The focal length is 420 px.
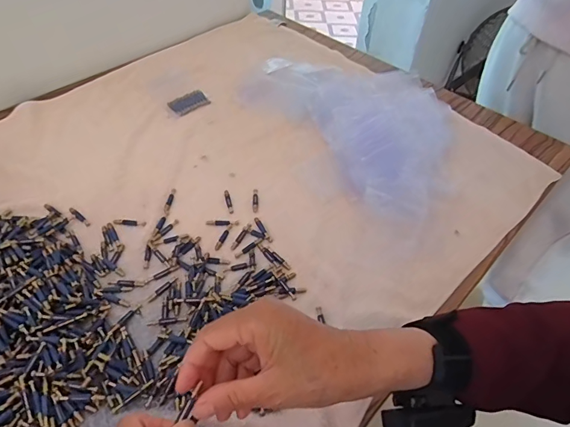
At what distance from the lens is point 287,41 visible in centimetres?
81.2

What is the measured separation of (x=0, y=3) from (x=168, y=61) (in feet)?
0.812

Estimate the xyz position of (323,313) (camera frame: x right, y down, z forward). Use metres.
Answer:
(0.041, 0.105, 0.442)

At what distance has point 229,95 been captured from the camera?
0.701m

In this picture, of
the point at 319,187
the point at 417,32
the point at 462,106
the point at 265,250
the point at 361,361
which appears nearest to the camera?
the point at 361,361

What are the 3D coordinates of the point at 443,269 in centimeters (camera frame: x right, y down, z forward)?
(18.3, 6.5, 48.3)

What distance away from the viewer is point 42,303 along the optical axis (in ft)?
1.369

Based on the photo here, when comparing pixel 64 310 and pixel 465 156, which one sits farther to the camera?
pixel 465 156

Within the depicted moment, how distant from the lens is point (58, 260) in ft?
1.520

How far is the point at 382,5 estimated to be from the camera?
157.3cm

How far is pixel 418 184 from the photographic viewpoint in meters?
0.541

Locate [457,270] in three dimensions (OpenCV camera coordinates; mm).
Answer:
(197, 66, 482)

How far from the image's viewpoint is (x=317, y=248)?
49.2 cm

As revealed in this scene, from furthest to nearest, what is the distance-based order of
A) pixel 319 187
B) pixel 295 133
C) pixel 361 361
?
pixel 295 133 > pixel 319 187 > pixel 361 361

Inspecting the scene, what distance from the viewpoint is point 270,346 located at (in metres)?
0.270

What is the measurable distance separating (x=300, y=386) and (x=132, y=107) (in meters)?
0.542

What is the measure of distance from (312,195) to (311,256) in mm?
100

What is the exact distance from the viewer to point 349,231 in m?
0.507

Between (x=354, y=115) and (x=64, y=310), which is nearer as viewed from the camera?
(x=64, y=310)

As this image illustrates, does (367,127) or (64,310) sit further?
(367,127)

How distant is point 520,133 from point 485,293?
624 millimetres

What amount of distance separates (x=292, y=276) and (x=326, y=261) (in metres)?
0.044

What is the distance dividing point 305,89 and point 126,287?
42.6 cm
